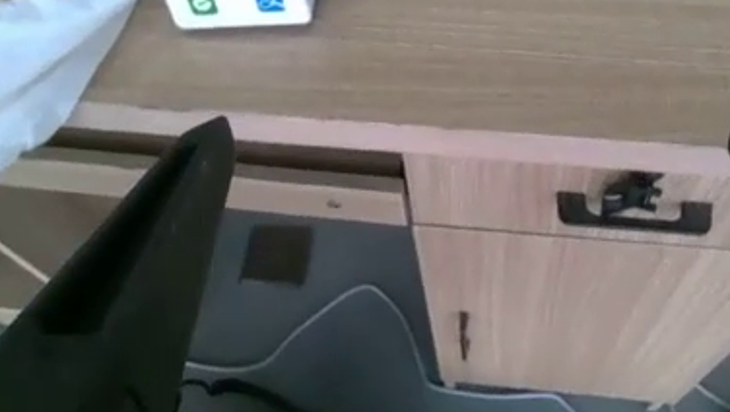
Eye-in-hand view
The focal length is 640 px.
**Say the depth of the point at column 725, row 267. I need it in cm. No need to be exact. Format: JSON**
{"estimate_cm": 53}

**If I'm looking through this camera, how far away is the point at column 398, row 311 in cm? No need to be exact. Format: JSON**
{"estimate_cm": 106}

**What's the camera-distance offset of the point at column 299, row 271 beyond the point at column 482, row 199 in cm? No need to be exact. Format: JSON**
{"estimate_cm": 64}

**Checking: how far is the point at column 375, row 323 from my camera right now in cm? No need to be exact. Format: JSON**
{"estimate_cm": 106}

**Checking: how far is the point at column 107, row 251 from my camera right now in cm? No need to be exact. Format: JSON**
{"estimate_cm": 9}

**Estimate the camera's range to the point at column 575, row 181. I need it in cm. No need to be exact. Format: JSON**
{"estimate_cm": 44}

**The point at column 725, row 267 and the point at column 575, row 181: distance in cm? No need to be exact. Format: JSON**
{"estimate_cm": 20}

